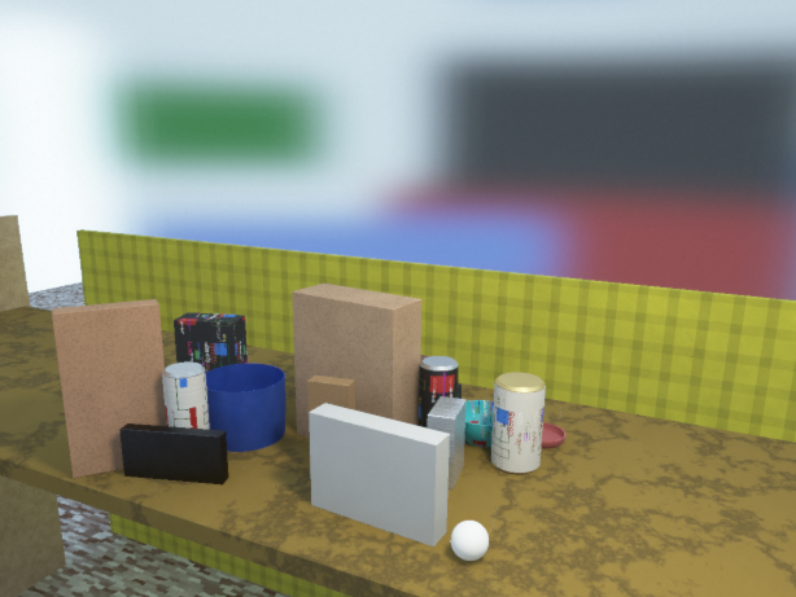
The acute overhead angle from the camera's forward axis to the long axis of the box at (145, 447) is 81 degrees.
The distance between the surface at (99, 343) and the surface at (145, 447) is 14.2 cm.
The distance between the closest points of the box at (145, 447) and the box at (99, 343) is 0.8 cm.
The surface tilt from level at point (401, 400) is 90 degrees.
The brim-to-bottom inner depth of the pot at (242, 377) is 8.3 cm.
